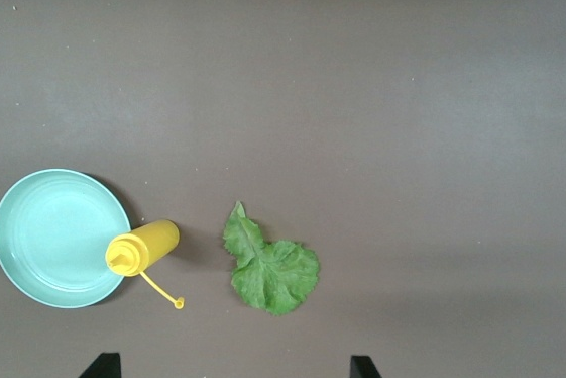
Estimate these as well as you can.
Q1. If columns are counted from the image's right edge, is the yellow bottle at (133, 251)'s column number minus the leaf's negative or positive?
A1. positive

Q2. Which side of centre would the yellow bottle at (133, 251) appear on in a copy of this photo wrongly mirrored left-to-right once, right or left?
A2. right

